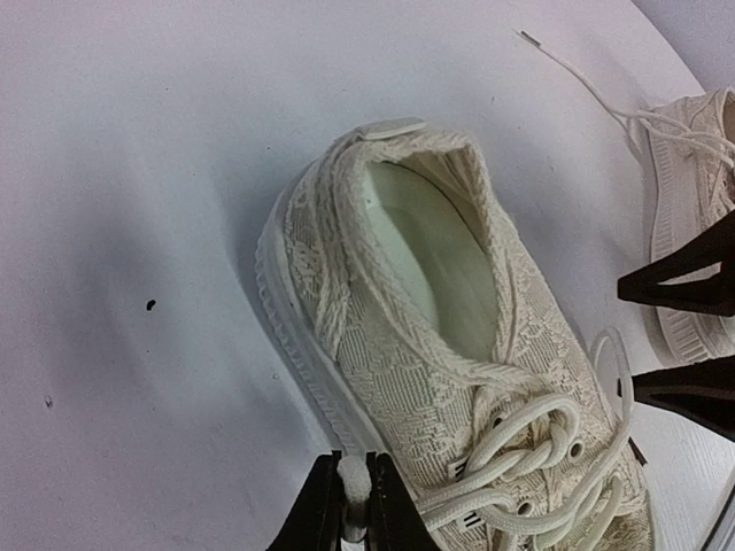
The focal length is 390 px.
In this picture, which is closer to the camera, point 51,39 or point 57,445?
point 57,445

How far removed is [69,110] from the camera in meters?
0.151

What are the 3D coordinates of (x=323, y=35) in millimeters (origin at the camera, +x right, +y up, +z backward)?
(-20, 137, -202)

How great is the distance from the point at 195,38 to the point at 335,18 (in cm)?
8.6

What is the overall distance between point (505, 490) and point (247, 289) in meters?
0.116

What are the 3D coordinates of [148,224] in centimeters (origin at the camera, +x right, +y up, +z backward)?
(-8.7, 1.8, -14.7)

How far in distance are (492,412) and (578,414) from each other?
0.113ft

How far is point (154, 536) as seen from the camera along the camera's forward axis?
4.37 inches

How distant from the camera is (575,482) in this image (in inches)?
4.09

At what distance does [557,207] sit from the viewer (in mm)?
205

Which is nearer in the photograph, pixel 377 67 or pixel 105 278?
pixel 105 278

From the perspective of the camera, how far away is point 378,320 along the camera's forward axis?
0.092m

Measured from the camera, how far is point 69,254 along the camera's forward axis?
134 millimetres

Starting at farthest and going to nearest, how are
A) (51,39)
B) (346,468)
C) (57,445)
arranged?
(51,39), (57,445), (346,468)

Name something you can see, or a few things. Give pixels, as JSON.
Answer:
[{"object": "lace", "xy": [355, 488]}]

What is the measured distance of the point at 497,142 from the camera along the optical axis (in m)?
0.208

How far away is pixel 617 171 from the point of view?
23.4cm

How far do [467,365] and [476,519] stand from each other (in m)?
0.047
